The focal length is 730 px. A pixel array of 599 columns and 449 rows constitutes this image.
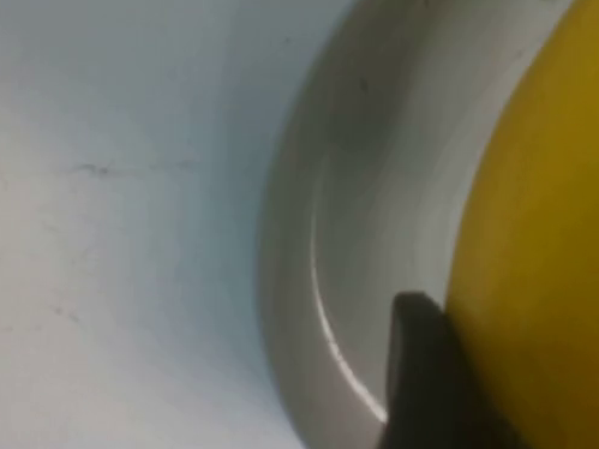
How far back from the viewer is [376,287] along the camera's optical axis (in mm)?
188

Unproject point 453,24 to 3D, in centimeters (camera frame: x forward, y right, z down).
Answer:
(16.0, 3.3, -4.4)

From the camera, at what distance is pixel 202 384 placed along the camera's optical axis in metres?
0.20

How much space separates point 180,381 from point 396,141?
0.09m

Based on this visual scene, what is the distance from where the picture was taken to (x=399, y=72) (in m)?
0.17

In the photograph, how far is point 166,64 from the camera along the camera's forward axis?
0.556ft

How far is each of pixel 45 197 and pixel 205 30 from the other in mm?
59

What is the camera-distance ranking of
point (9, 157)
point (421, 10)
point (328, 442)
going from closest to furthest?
1. point (421, 10)
2. point (9, 157)
3. point (328, 442)

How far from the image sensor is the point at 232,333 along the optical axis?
19.7cm

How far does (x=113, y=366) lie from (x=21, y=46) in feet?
0.29

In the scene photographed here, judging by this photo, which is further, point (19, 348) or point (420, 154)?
point (19, 348)

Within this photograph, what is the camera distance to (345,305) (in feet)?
0.62

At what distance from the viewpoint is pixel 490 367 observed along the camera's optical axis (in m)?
0.09

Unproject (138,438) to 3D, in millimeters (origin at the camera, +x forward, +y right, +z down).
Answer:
(212, -47, 62)

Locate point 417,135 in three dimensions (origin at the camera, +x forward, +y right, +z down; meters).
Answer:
(0.173, 0.028, -0.021)

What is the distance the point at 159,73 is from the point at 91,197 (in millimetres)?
37

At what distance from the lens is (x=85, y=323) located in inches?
7.74

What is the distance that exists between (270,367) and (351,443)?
32mm

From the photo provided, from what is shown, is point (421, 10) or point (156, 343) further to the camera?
point (156, 343)

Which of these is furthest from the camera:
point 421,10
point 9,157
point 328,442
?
point 328,442

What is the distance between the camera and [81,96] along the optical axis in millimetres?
173

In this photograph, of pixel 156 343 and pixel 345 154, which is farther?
pixel 156 343

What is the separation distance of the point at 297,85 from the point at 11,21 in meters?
0.07
